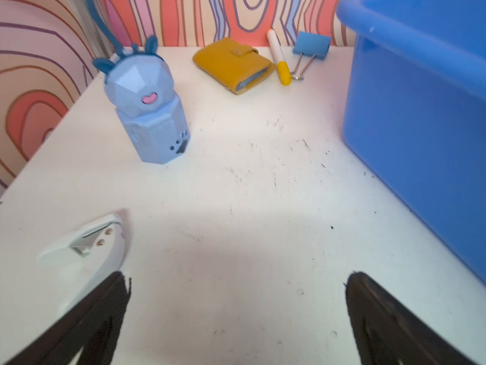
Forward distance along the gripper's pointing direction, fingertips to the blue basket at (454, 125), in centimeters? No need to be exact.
7 centimeters
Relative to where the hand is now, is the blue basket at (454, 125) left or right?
right
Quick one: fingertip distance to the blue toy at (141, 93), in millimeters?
156 millimeters
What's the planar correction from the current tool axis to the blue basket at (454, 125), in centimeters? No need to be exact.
13 centimeters right, 4 centimeters up
